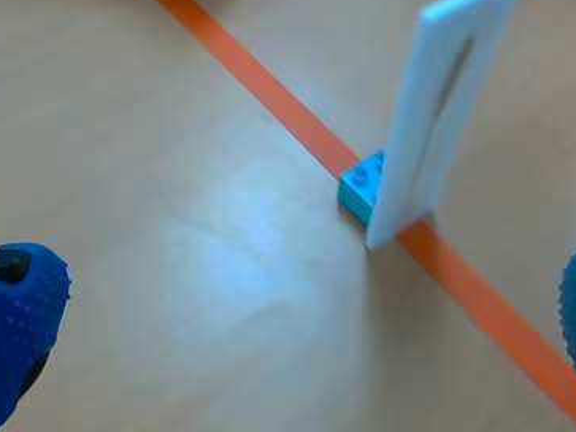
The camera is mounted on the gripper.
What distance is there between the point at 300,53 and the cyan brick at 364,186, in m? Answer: ~0.115 m
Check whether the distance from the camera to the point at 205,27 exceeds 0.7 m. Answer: No
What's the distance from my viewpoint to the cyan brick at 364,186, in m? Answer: ~0.325 m
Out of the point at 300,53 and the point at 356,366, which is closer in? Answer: The point at 356,366
